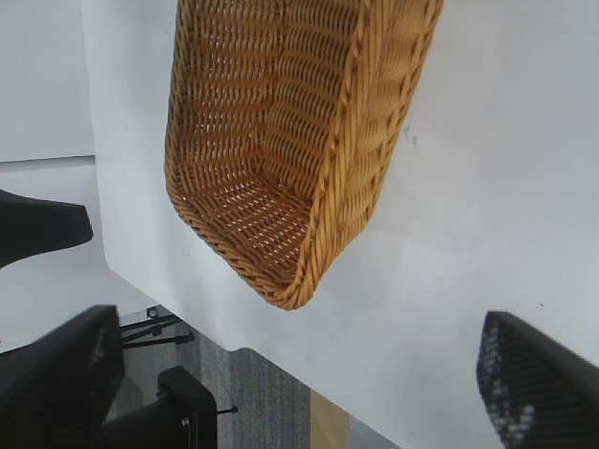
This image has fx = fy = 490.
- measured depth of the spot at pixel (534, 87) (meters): 0.256
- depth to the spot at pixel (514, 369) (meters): 0.106
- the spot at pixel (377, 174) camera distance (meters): 0.313
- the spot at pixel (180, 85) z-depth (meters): 0.360
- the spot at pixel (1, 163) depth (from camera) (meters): 0.723
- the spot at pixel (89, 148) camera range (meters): 0.779
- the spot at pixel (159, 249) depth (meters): 0.602
